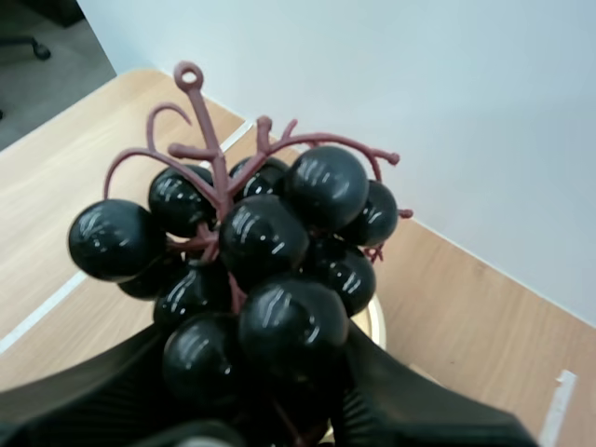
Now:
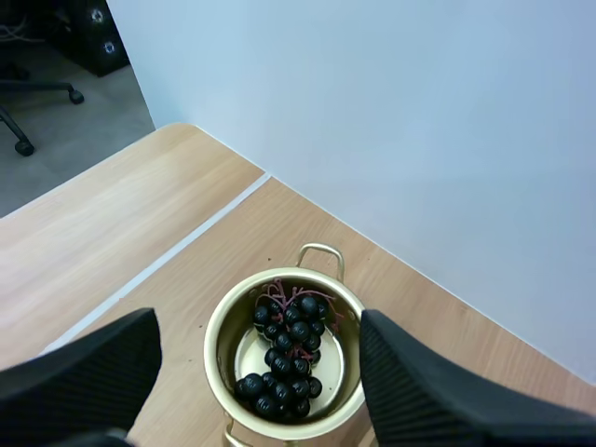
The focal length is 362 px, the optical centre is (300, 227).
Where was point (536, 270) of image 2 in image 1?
[580, 223]
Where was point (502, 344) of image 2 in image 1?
[528, 308]
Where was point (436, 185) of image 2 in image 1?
[453, 122]
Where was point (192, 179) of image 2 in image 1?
[159, 133]
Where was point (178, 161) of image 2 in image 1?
[142, 113]
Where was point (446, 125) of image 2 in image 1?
[471, 35]
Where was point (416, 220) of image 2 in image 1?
[427, 168]
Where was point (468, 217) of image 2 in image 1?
[494, 160]
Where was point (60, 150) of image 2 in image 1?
[32, 113]
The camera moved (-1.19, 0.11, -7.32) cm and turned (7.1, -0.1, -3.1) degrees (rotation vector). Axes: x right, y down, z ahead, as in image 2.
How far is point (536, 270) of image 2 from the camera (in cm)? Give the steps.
Match in image 1: (580, 223)
Lens distortion: small
Without the rotation = (580, 223) rotated by (-7.1, 0.1, 3.1) degrees = (582, 283)
Shift in x = 582 − 536 = 46 px
Pixels from centre = 582 − 300 = 282 px
Depth = (focal length × move right − pixels from centre × move ahead) / shift = (362 × (-1.19) − 282 × (-7.32)) / 46 = (-430.78 − (-2064.24)) / 46 = 1633.46 / 46 = 35.5 cm
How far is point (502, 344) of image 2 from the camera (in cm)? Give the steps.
Match in image 1: (528, 308)
Lens distortion: small
Without the rotation = (528, 308) rotated by (-7.1, 0.1, 3.1) degrees = (532, 370)
Shift in x = 532 − 502 = 30 px
Pixels from centre = 532 − 300 = 232 px
Depth = (focal length × move right − pixels from centre × move ahead) / shift = (362 × (-1.19) − 232 × (-7.32)) / 30 = (-430.78 − (-1698.24)) / 30 = 1267.46 / 30 = 42.2 cm
